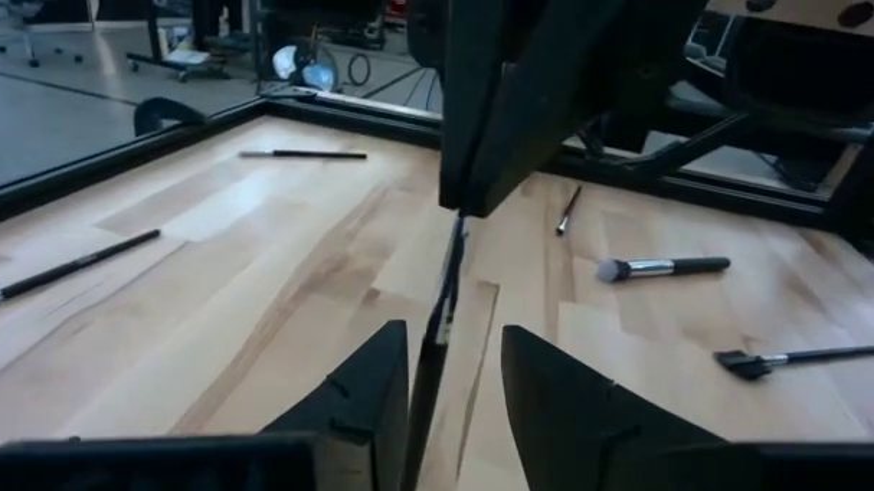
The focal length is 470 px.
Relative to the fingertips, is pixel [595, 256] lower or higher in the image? higher
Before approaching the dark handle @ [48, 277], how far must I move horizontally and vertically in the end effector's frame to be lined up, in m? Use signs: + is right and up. (-0.24, -0.05)
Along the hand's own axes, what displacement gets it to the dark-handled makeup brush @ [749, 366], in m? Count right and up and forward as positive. (+0.20, -0.11, +0.16)
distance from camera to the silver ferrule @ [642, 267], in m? 0.38
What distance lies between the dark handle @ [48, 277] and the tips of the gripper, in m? 0.30
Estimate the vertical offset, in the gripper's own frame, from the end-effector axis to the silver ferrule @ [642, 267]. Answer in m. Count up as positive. -0.08
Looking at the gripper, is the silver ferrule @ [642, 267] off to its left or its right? right
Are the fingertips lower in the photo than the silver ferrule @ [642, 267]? yes
